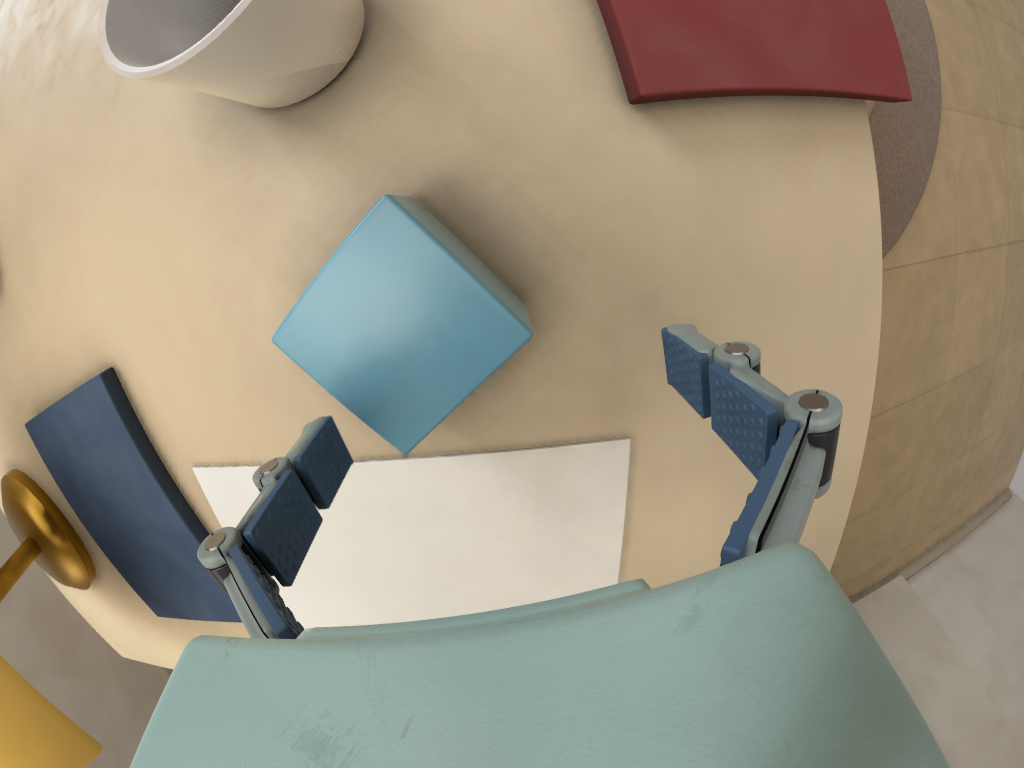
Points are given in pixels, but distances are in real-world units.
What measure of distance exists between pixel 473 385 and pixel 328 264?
0.076 m

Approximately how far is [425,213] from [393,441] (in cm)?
10.2

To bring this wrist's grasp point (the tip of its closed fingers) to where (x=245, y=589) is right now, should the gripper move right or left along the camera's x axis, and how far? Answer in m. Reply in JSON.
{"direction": "left", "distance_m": 0.058}

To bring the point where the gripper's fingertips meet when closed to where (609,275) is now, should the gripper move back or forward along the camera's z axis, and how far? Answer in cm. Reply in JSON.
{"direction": "forward", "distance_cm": 3.7}

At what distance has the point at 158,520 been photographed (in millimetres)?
248

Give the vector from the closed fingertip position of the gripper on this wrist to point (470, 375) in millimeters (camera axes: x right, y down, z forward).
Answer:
(-11, -10, 2)

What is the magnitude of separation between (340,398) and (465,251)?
0.085 m

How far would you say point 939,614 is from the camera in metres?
1.290

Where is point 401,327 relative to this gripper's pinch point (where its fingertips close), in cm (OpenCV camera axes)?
(-3.7, -2.8, -0.7)

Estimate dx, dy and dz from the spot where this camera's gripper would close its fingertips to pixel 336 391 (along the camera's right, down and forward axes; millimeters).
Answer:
(-69, -3, 3)

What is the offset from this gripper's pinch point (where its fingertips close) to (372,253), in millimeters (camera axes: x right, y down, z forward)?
(-47, -55, -19)

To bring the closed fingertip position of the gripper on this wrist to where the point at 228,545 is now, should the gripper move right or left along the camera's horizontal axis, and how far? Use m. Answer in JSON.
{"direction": "left", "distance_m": 0.075}

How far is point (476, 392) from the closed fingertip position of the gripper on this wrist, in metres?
0.062

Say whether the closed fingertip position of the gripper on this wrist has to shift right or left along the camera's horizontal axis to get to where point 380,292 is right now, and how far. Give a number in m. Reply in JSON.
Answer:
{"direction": "left", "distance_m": 0.044}

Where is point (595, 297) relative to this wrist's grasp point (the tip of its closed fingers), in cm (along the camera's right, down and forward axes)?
(4.8, -5.0, 4.1)

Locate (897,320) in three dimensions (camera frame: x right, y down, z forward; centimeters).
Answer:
(131.6, -21.7, 104.0)

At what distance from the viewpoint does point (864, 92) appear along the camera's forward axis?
0.143 m

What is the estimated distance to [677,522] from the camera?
0.277 meters

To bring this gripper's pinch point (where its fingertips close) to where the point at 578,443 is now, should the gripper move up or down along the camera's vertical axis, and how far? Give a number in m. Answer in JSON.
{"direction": "down", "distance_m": 0.028}

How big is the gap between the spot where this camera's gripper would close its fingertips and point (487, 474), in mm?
92
